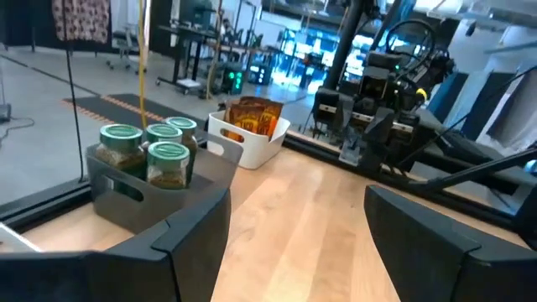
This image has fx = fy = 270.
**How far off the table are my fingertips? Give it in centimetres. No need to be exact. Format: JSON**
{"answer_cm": 19}

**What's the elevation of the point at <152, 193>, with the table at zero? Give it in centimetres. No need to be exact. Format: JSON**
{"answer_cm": 7}

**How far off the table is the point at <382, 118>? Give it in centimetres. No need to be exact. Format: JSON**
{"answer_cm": 18}

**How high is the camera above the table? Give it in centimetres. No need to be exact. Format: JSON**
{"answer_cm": 24}

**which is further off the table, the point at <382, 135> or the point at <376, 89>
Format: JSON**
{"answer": "point at <376, 89>"}

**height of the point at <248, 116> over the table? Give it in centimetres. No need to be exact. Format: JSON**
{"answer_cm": 11}

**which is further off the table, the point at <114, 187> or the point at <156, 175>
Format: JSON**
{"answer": "point at <156, 175>"}

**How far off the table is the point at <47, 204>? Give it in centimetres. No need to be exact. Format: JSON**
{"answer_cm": 2}

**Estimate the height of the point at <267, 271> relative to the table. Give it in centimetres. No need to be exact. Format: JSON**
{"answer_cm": 0}

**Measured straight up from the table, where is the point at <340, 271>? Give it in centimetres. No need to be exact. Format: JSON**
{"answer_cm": 0}

